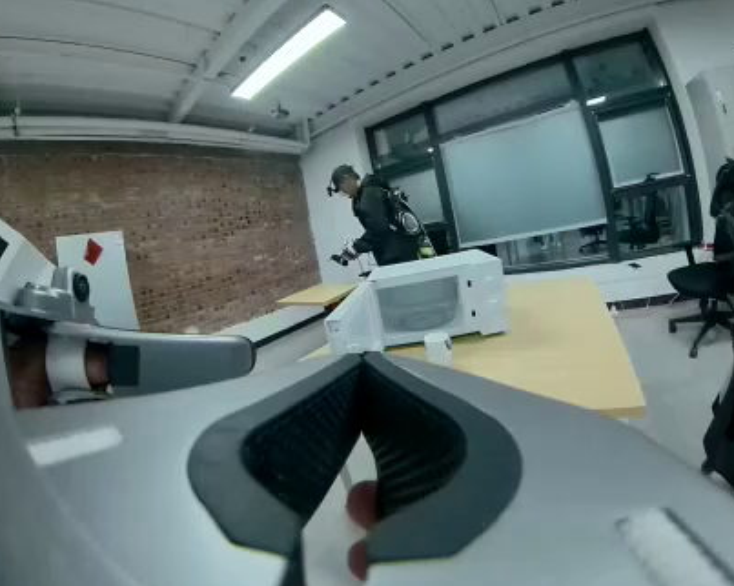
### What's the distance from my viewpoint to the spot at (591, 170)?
207.0 cm.

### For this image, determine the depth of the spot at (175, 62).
159.0 cm.

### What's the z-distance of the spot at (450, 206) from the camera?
311.2 cm.

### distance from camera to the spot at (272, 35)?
158.3 cm.

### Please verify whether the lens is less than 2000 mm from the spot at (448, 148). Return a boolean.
False

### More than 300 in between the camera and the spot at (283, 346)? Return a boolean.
False

